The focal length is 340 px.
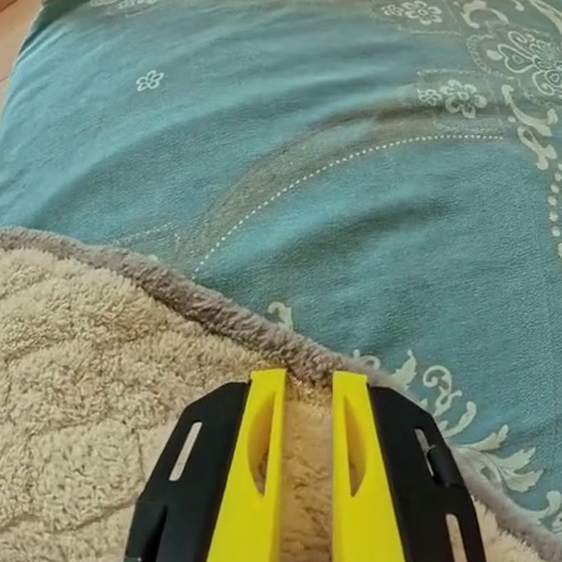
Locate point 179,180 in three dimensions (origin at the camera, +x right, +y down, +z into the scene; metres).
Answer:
(-0.069, -0.071, 0.234)

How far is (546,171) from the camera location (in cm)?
20.9

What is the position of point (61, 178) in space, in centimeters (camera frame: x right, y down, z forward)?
(-17.4, -9.3, 25.1)

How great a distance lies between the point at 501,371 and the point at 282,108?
22.9 cm

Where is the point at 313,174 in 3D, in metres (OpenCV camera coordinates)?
(0.020, -0.070, 0.224)

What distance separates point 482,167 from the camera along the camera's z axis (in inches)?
8.44

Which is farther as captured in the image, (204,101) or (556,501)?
(204,101)

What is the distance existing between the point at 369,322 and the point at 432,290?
45 mm

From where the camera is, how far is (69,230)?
0.238m

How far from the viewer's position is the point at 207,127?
0.242m

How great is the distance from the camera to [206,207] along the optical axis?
22.7cm

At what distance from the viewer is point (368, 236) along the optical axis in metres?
0.211

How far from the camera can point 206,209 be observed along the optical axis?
22.7 cm

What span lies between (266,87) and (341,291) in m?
0.162

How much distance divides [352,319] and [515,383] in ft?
0.378

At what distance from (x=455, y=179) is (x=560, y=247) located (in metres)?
0.088

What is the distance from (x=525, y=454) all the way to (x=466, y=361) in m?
0.079

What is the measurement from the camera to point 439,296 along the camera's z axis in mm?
199

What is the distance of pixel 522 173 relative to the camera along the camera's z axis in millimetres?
211
